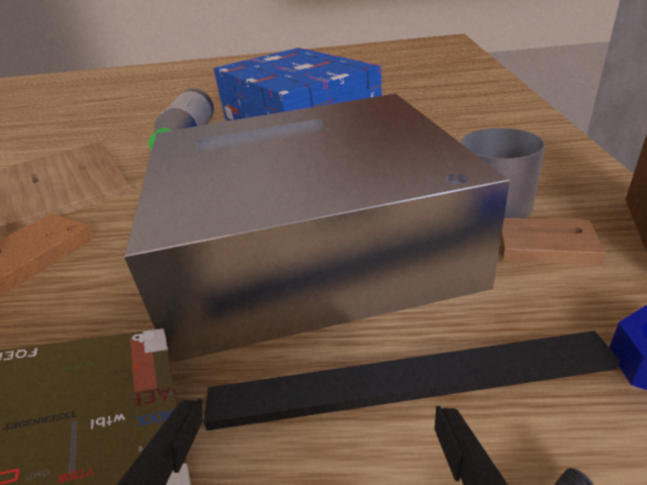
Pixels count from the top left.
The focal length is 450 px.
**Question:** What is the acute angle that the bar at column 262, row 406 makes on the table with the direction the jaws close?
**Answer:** About 7 deg.

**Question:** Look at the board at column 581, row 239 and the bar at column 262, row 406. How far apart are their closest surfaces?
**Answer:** About 0.067 meters.

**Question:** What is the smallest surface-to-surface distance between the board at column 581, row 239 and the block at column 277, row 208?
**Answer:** About 0.021 meters.

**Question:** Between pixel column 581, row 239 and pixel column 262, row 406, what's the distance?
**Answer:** About 0.230 meters.

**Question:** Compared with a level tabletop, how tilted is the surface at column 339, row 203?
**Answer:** About 0 deg.

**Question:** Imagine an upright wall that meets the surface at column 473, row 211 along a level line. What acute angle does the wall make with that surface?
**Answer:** About 0 deg.

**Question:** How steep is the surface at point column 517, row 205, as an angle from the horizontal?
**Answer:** About 90 deg.

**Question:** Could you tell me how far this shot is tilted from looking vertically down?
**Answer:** About 56 deg.

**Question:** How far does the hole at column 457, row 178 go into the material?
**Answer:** About 0.005 meters.

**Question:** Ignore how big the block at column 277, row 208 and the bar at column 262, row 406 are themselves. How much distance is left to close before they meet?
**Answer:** About 0.029 meters.

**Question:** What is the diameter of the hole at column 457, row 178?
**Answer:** About 0.012 meters.

